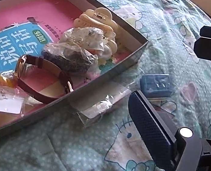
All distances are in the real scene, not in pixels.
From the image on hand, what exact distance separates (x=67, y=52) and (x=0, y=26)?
5.37 inches

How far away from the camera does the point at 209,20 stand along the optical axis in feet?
1.50

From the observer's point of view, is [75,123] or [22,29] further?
[22,29]

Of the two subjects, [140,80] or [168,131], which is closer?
[168,131]

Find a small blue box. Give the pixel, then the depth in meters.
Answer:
(155, 84), 0.247 meters

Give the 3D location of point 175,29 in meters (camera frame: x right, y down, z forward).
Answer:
(0.157, -0.110, 0.371)

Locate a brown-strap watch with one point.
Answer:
[45,80]

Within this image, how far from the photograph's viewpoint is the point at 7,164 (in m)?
0.16

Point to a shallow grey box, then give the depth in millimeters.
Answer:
(127, 59), 230 millimeters

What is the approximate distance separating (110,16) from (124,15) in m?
0.08

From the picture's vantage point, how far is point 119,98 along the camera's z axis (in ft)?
0.73

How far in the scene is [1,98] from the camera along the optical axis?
0.16m

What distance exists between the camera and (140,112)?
103 mm

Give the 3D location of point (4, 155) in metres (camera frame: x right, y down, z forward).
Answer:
(-0.093, 0.076, 0.158)

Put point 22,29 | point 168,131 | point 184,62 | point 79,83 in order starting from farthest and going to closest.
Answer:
1. point 184,62
2. point 22,29
3. point 79,83
4. point 168,131

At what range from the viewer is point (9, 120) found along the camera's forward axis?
176 millimetres

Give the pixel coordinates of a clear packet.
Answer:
(100, 107)

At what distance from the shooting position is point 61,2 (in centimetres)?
32.9

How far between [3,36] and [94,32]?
13.7cm

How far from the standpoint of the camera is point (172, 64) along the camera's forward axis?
293 mm

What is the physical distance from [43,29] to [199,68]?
28.4 centimetres
